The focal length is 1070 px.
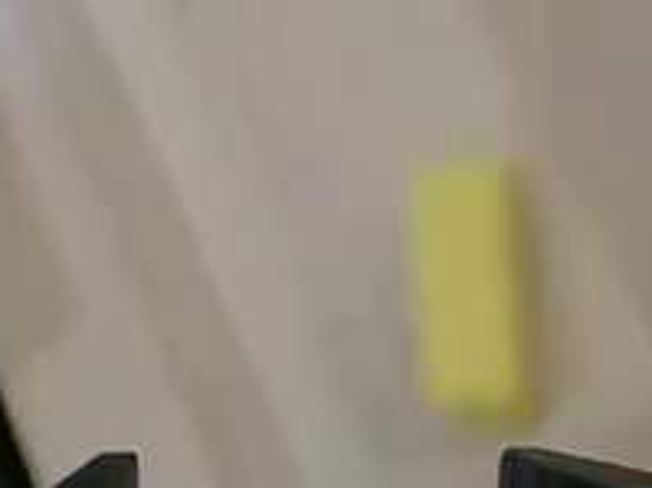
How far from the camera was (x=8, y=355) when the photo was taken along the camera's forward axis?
1.008 feet

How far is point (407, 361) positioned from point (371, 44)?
7.0 centimetres

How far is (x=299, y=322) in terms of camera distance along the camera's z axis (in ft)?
0.821

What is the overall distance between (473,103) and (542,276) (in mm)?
39

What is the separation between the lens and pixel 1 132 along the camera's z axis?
1.007ft

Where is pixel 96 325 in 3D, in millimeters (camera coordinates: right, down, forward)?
(-63, 22, 287)

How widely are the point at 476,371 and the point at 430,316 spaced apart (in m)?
0.016

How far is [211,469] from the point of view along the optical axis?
0.872 ft

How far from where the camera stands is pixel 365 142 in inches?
9.42

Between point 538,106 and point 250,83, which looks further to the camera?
point 250,83

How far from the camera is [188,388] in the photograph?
0.269 metres

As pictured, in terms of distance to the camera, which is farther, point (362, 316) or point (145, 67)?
point (145, 67)

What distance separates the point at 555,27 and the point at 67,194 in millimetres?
142

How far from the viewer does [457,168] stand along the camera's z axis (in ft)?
0.736

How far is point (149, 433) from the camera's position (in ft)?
0.909

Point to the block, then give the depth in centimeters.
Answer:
(470, 296), 22.1 centimeters

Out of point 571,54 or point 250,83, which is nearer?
point 571,54

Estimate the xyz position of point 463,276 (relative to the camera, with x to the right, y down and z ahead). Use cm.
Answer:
(2.8, 0.7, 22.2)
